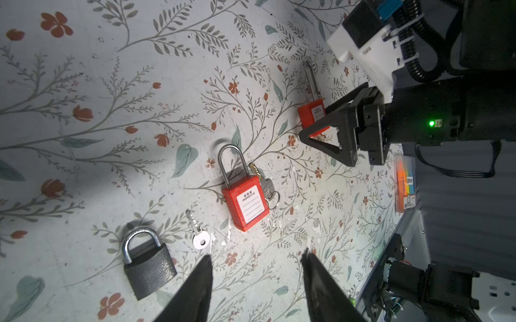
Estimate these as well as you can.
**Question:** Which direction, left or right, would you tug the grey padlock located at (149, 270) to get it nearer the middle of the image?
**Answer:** right

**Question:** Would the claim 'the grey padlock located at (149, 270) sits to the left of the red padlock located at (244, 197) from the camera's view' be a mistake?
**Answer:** no

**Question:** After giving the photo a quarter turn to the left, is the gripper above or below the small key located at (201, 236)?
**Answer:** above

